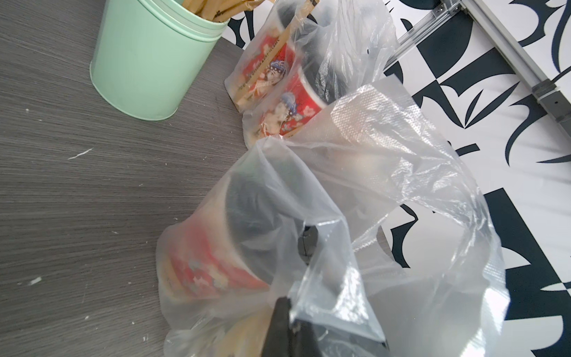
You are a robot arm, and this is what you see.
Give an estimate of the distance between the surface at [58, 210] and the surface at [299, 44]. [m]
0.316 m
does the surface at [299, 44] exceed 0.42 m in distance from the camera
no
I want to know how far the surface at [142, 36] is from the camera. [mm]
222 mm
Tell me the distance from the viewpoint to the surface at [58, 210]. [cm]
20.8 cm
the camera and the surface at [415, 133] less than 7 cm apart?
no
